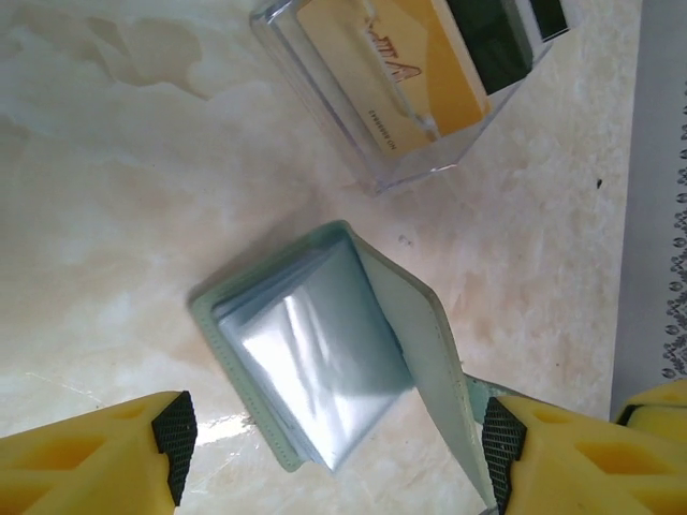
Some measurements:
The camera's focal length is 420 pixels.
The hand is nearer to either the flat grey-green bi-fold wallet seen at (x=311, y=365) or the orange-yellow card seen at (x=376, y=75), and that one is the flat grey-green bi-fold wallet.
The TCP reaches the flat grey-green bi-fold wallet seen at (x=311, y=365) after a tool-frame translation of 0.5 inches to the left, 1.8 inches down and 2.8 inches forward.
